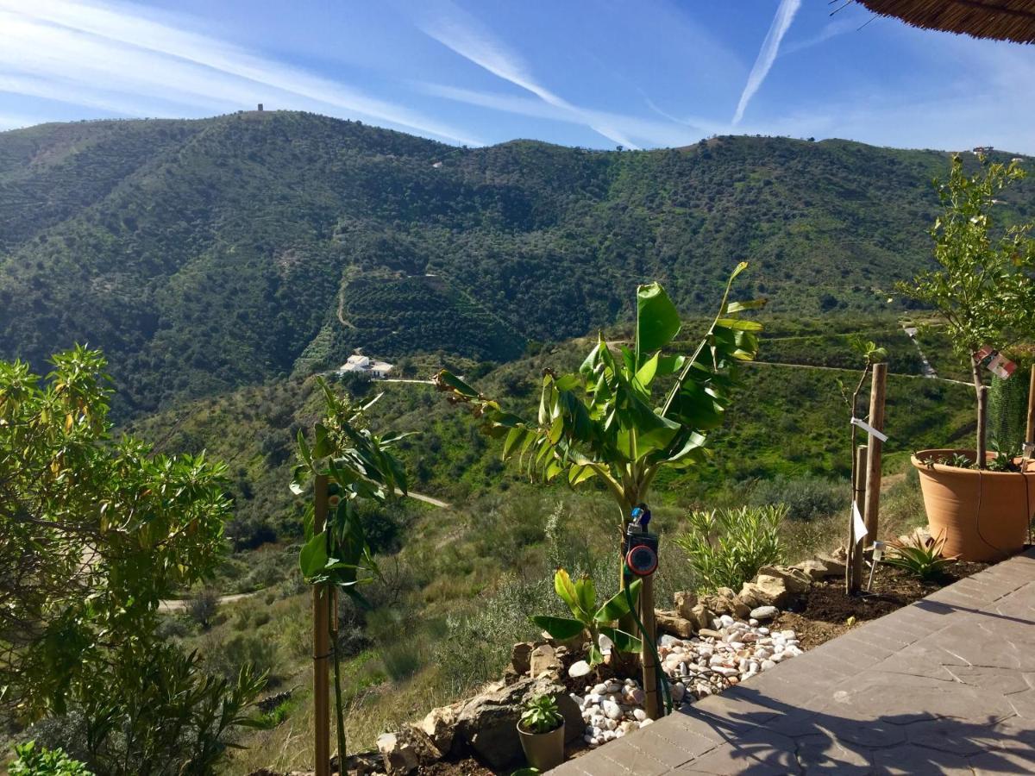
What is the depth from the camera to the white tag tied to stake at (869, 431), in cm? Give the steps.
Edge pixels: (850, 418), (887, 440)
Real span across the line of sight ≈ 28.2 cm
Span in pixels = sqrt((887 - 850)^2 + (440 - 418)^2) = 43 px
Focal length ≈ 700 px
Distance = focal length * real span / span in pixels = 700 * 28.2 / 43 = 459.1 cm
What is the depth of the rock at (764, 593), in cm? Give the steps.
Edge pixels: (739, 595), (788, 595)
Real span across the line of sight ≈ 35.1 cm
Span in pixels = 788 - 739 = 49 px
Distance = focal length * real span / span in pixels = 700 * 35.1 / 49 = 501.4 cm
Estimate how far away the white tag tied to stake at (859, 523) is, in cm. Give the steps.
Edge pixels: (855, 499), (859, 541)
Real span across the line of sight ≈ 27.1 cm
Span in pixels = sqrt((859 - 855)^2 + (541 - 499)^2) = 42 px
Distance = focal length * real span / span in pixels = 700 * 27.1 / 42 = 451.7 cm
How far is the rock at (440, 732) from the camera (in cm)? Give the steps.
Edge pixels: (443, 706), (442, 755)
Real span across the line of sight ≈ 23.1 cm
Span in pixels = sqrt((443 - 442)^2 + (755 - 706)^2) = 49 px
Distance = focal length * real span / span in pixels = 700 * 23.1 / 49 = 330.0 cm
